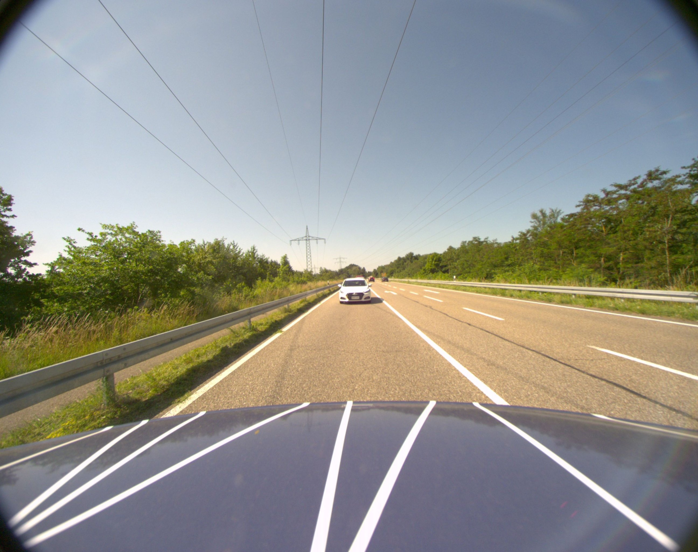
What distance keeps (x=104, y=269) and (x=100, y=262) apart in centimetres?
57

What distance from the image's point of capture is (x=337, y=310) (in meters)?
12.4

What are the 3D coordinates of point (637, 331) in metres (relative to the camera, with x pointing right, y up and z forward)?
(7.37, -1.35, 6.30)

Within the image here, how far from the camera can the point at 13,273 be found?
25.7 feet

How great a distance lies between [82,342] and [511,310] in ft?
46.3

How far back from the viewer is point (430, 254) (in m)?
53.6

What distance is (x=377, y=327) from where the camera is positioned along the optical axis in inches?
312

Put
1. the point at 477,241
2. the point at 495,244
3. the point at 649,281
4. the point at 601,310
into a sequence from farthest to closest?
the point at 477,241
the point at 495,244
the point at 649,281
the point at 601,310

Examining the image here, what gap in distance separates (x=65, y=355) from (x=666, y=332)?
14.2m

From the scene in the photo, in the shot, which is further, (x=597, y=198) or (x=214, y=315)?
(x=597, y=198)

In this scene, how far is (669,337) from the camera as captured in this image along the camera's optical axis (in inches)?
225

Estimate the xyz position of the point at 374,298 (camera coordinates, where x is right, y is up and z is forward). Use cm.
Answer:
(178, -144, 1815)

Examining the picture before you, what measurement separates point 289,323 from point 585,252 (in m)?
24.5

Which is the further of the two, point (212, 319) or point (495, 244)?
point (495, 244)

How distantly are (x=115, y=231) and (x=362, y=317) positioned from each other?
11121 mm

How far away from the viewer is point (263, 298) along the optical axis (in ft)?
58.6

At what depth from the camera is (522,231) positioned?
2547 cm

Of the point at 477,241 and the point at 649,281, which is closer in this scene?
the point at 649,281

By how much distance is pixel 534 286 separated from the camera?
52.2 feet

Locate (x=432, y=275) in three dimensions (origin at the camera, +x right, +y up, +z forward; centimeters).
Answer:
(1593, 73, 4739)

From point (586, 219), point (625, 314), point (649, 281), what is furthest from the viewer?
point (586, 219)

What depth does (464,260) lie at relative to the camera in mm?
38479

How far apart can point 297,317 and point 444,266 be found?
47.8 meters
